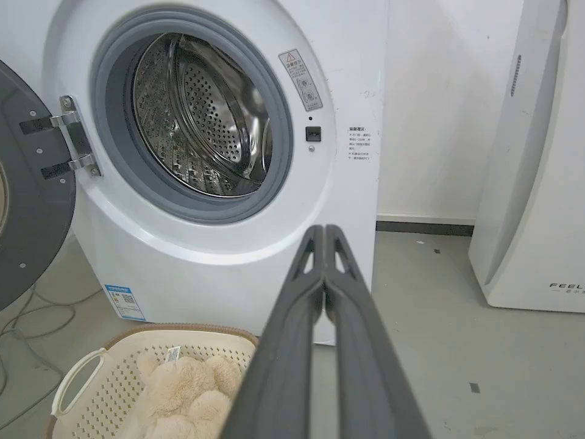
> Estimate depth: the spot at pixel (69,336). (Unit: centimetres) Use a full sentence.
The photo places the spot at pixel (69,336) at a depth of 79 centimetres.
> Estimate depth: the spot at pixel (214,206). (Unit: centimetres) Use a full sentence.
The photo places the spot at pixel (214,206) at a depth of 60 centimetres.
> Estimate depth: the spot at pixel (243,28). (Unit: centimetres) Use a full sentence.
The photo places the spot at pixel (243,28) at a depth of 39 centimetres.
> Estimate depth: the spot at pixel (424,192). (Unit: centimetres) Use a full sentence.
The photo places the spot at pixel (424,192) at a depth of 94 centimetres.
